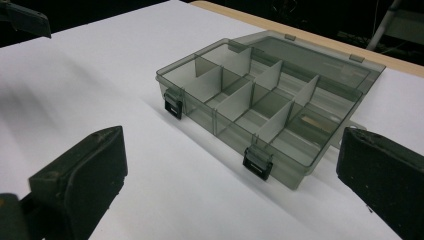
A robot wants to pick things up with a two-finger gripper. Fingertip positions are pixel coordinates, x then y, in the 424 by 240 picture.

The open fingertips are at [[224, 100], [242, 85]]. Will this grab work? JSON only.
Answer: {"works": true}

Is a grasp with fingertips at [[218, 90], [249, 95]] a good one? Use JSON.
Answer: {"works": false, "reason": "too_narrow"}

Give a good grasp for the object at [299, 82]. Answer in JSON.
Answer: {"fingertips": [[257, 120], [296, 140]]}

